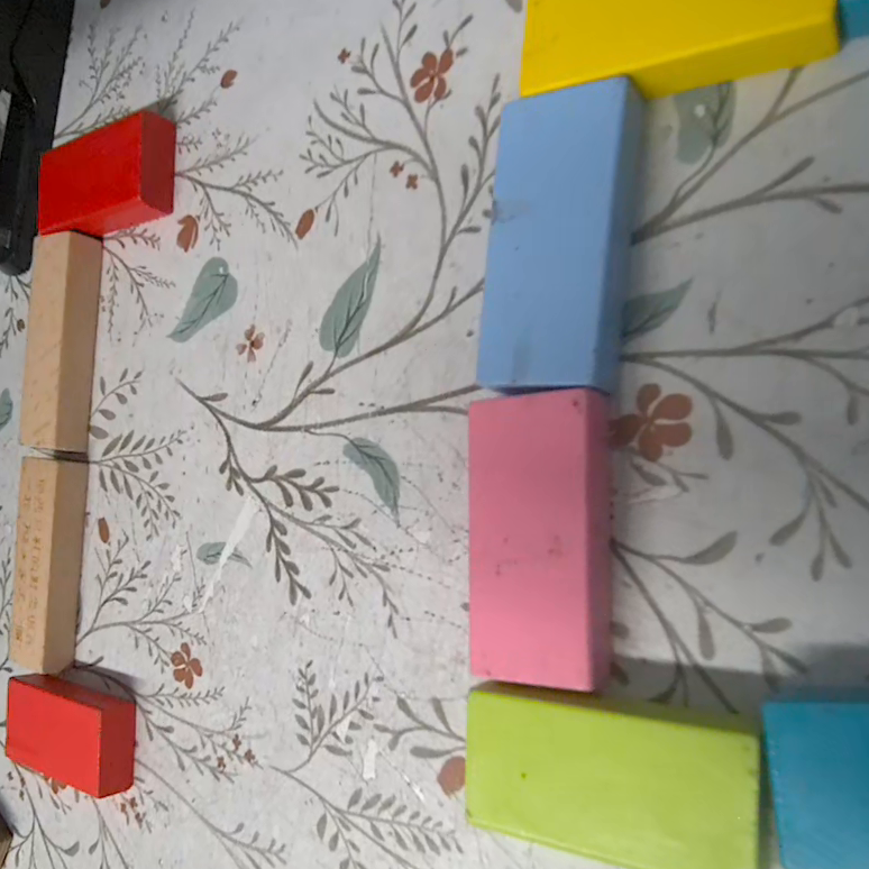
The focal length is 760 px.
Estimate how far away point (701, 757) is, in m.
0.146
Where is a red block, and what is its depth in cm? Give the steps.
Pixel: (72, 726)
Edges: (56, 780), (85, 687)
Span in pixels = √((85 − 56)² + (780 − 687)²) = 97 px
Real span ≈ 3.5 cm
Distance = focal length × real span / span in pixels = 760 × 3.5 / 97 = 27.4 cm
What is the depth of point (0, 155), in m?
0.303
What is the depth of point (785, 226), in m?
0.152
